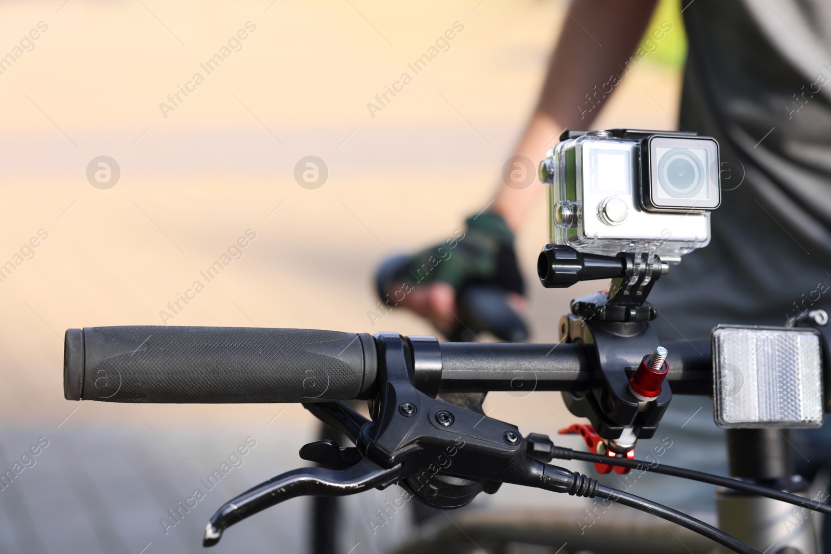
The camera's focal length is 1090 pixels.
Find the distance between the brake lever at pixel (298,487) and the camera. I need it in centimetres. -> 42.3 centimetres
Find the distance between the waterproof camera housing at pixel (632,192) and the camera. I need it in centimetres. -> 50.3 centimetres
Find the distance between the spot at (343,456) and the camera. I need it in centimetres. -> 47.5 centimetres
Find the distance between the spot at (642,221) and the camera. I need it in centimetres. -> 50.2 centimetres
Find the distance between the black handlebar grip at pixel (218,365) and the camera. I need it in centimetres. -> 47.8 centimetres
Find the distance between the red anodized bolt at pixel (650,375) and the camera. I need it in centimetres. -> 49.3 centimetres
